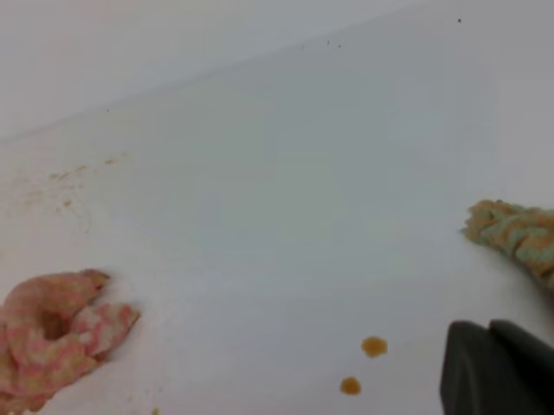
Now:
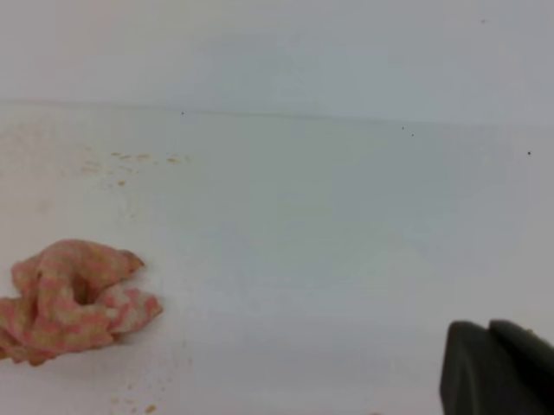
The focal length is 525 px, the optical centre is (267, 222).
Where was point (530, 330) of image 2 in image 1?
[497, 202]
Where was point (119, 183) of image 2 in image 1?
[65, 204]
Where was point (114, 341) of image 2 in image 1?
[99, 362]
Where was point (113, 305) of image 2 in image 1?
[86, 329]
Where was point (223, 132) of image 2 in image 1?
[152, 114]
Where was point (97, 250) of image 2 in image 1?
[56, 280]
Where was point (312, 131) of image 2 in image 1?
[239, 80]
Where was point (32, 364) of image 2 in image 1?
[33, 410]
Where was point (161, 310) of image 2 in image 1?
[138, 315]
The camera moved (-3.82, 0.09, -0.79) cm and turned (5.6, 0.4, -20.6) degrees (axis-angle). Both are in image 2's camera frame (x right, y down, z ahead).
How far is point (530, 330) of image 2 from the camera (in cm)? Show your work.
Match in image 1: (497, 202)
Lens distortion: small
With the camera's turn undone = (497, 202) rotated by (-5.6, -0.4, 20.6) degrees = (478, 334)
Disparity in x = 478 - 530 = -52 px
Pixels from centre = 478 - 267 = 211 px
Depth = (focal length × move right - pixels from centre × move ahead) / disparity = (525 × (-3.82) - 211 × (-0.79)) / (-52) = (-2005.5 - (-166.69)) / (-52) = -1838.81 / (-52) = 35.4 cm
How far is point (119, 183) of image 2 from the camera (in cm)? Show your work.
Match in image 1: (65, 204)
Lens distortion: small
With the camera's turn undone = (65, 204) rotated by (-5.6, -0.4, 20.6) degrees = (72, 184)
Disparity in x = 72 - 119 = -47 px
Pixels from centre = 72 - 267 = -195 px
Depth = (focal length × move right - pixels from centre × move ahead) / disparity = (525 × (-3.82) - (-195) × (-0.79)) / (-47) = (-2005.5 - 154.05) / (-47) = -2159.55 / (-47) = 45.9 cm
